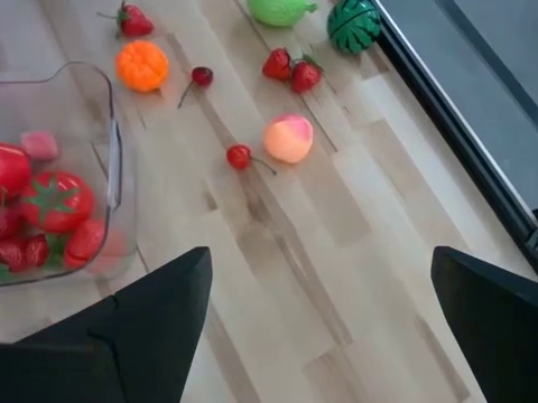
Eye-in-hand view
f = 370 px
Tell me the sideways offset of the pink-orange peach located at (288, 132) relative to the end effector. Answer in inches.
For the pink-orange peach located at (288, 132): 0.8 inches to the left.
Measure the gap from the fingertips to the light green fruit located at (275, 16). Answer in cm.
It's 39.6 centimeters.
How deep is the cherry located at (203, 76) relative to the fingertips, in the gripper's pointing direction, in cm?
32.5 centimeters ahead.
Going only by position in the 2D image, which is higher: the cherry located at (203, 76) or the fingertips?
In the 2D image, the cherry located at (203, 76) appears higher than the fingertips.
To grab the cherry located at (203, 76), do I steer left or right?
My answer: left.
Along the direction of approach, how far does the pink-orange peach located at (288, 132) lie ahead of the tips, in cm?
That'd be 26.4 centimeters.
